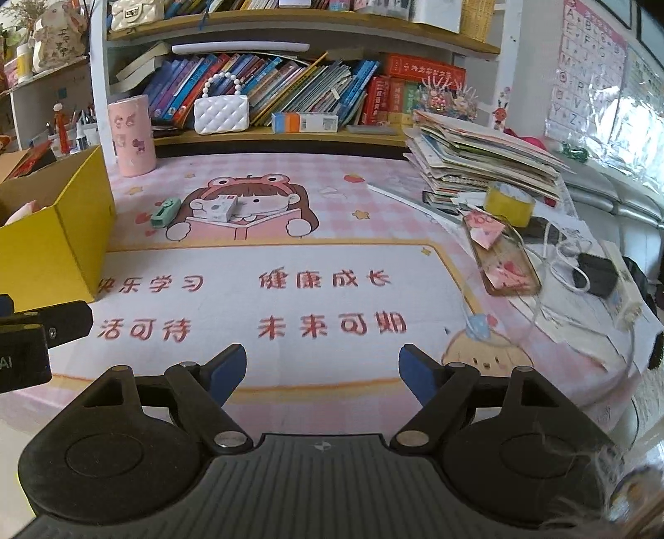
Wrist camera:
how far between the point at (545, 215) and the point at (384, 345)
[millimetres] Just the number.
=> 468
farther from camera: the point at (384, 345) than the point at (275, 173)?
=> no
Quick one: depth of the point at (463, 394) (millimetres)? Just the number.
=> 72
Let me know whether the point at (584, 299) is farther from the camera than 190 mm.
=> yes
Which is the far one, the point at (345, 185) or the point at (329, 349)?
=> point at (345, 185)
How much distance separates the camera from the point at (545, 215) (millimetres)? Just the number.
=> 477
